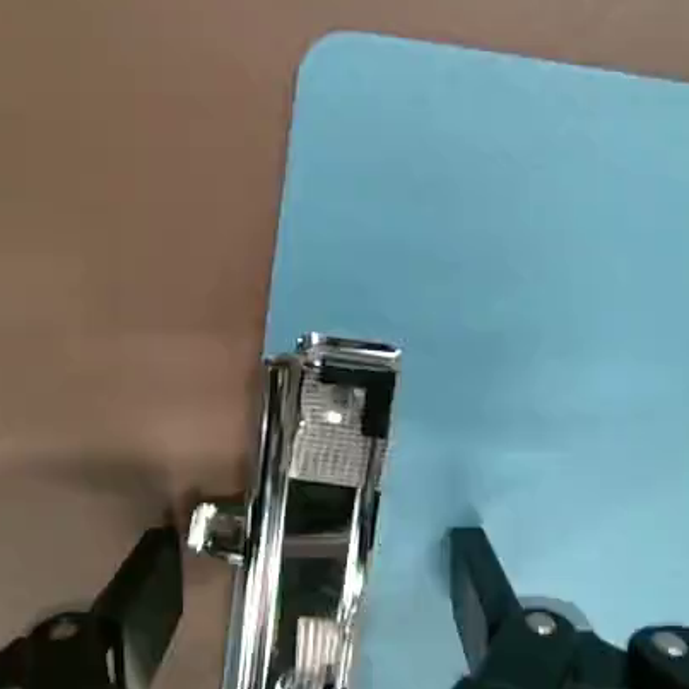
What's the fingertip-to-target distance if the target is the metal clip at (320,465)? The fingertips are 1.1 in from the metal clip at (320,465).
